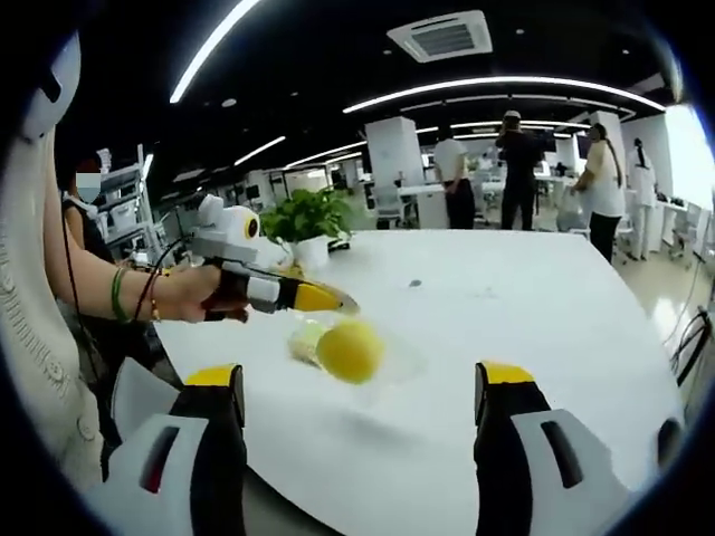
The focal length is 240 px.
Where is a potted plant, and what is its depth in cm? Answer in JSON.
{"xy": [311, 217], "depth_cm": 85.4}
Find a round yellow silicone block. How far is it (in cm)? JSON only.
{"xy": [351, 348], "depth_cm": 23.1}
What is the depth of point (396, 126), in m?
4.952
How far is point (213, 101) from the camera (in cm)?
234.5
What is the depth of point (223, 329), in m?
0.598
